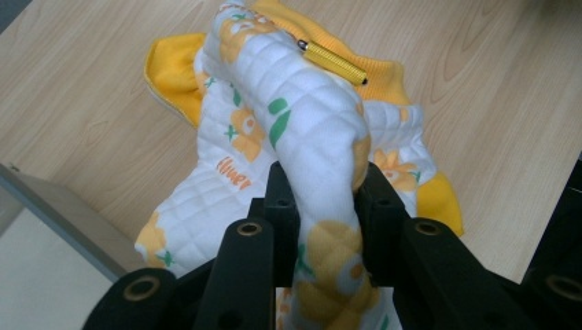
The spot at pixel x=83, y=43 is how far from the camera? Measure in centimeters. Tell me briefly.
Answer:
Depth: 33.6 centimetres.
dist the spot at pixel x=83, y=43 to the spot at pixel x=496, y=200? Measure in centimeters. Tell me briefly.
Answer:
Estimated: 45.8 centimetres.
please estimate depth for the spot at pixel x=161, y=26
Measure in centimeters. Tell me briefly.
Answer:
Its depth is about 33.3 centimetres.
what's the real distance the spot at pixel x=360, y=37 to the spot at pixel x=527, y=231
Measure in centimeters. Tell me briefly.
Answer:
Looks like 23.8 centimetres.
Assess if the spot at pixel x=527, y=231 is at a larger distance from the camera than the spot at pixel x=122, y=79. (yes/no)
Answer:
No.
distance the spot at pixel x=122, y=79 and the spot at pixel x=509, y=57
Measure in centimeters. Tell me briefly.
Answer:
Close to 39.9 centimetres.
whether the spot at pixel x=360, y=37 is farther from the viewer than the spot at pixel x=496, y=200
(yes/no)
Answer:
Yes.
